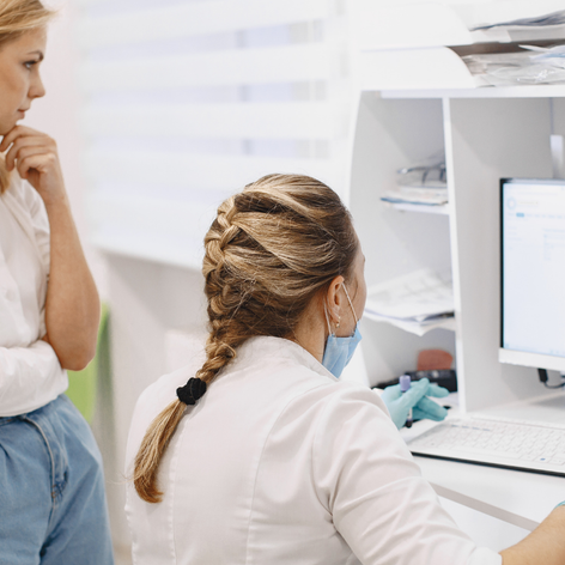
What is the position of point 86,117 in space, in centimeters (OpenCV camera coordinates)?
(-66, -55, 258)

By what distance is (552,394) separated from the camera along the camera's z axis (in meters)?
1.64

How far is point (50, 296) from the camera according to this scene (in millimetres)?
1426

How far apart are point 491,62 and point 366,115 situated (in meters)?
0.33

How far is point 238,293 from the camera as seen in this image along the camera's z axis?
992 mm

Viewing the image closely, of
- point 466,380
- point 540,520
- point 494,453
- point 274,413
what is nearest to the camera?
point 274,413

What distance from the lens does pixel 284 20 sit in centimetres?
189

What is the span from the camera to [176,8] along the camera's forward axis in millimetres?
2215

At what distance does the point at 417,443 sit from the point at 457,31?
29.2 inches

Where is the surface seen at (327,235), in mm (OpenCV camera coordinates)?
(58, -61, 993)

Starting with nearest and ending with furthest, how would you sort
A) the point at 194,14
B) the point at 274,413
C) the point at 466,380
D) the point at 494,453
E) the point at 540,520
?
the point at 274,413
the point at 540,520
the point at 494,453
the point at 466,380
the point at 194,14

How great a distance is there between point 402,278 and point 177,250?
0.82 meters

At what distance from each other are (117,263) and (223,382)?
169 cm

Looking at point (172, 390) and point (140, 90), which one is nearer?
point (172, 390)

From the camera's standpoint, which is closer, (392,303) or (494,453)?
(494,453)

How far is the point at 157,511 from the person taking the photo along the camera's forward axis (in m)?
0.96

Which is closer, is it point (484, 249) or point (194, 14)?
point (484, 249)

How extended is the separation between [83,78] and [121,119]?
0.23 meters

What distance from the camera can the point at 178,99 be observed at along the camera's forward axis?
7.92 ft

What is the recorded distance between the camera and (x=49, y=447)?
1.34 metres

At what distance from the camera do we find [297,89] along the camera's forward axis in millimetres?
2069

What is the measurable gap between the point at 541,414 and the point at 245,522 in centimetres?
85

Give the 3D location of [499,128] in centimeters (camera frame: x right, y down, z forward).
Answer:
(44, -31, 154)
